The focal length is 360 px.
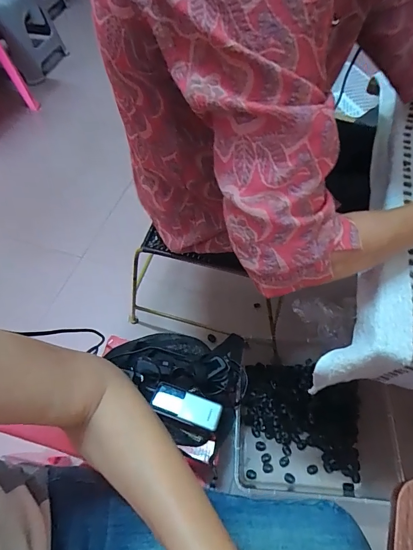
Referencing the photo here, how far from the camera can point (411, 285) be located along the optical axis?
42.3 centimetres

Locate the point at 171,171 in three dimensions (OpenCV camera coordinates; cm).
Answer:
(-4.8, -13.9, 48.2)

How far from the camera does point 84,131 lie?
1.542m

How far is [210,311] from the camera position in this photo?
982mm

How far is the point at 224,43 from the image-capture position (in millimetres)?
262

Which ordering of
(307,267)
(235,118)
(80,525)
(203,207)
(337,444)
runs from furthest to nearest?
(337,444), (203,207), (80,525), (307,267), (235,118)

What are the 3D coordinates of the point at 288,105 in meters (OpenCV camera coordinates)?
(0.062, -0.129, 0.271)

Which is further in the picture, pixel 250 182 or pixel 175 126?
pixel 175 126

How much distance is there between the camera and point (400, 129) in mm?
569

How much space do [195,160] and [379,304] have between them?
28.4 cm

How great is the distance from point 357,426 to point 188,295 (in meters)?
0.516

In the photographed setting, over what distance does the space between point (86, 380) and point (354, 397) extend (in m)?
0.675

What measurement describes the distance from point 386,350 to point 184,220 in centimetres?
32.6

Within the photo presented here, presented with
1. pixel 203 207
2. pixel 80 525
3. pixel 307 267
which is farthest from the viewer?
pixel 203 207

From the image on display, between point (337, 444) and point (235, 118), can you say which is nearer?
point (235, 118)

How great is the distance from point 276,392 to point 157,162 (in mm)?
587

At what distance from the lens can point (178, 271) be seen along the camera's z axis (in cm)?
102.6

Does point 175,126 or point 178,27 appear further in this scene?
point 175,126

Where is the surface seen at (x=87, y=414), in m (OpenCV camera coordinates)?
(-0.098, 0.114, 0.293)

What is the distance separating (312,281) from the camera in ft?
1.171

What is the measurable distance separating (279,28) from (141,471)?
1.125 feet

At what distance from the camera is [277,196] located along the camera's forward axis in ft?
1.012

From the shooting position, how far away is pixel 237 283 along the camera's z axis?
3.213 feet
